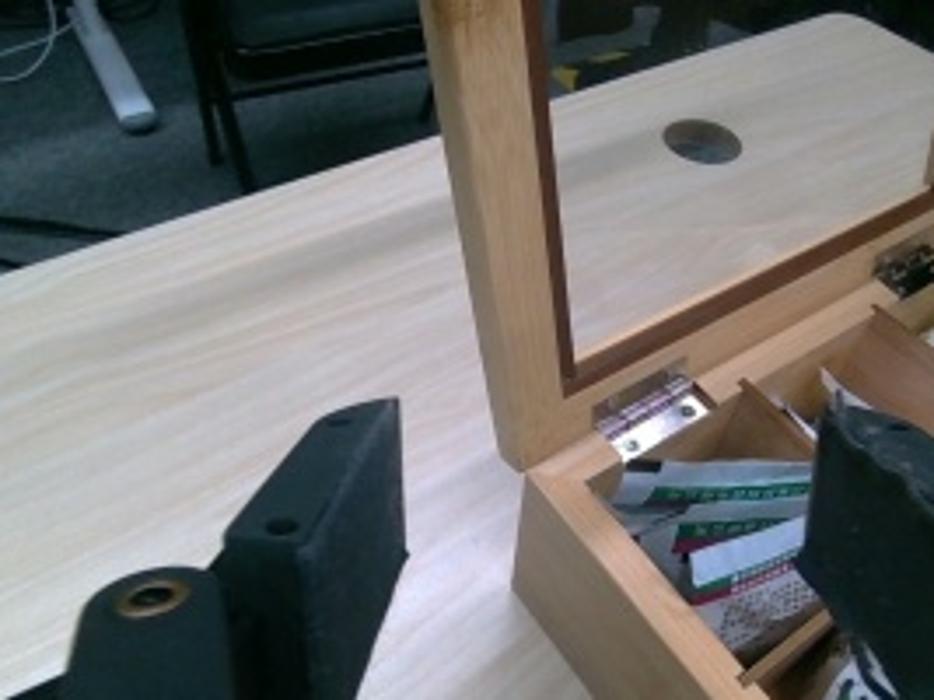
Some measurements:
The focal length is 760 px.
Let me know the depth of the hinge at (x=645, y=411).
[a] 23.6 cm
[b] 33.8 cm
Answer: [a]
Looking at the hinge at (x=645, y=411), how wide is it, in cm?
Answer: 1.8 cm
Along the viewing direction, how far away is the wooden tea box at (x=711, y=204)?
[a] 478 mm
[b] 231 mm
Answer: [b]
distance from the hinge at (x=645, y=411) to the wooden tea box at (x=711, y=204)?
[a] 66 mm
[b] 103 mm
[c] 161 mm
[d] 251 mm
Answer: [a]
